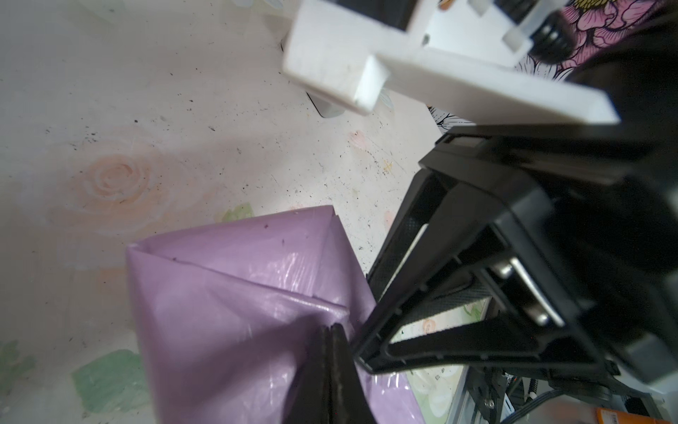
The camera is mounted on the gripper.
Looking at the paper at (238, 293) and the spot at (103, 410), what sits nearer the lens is the paper at (238, 293).
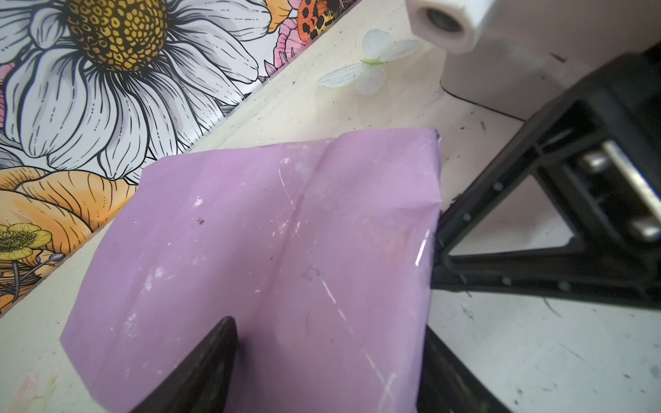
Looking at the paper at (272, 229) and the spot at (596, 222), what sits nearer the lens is the spot at (596, 222).
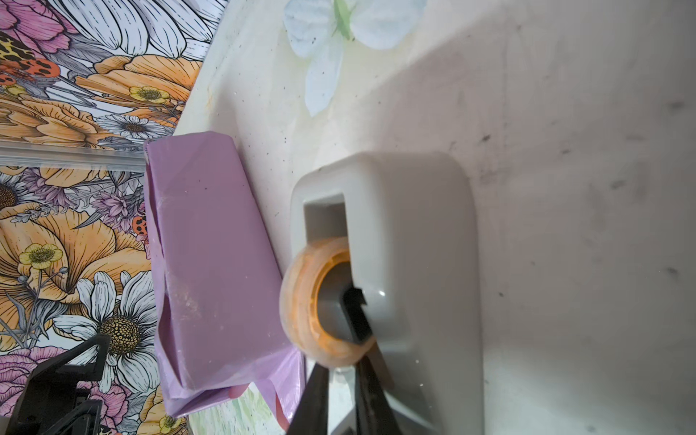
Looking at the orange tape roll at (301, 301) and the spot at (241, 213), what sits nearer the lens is the orange tape roll at (301, 301).
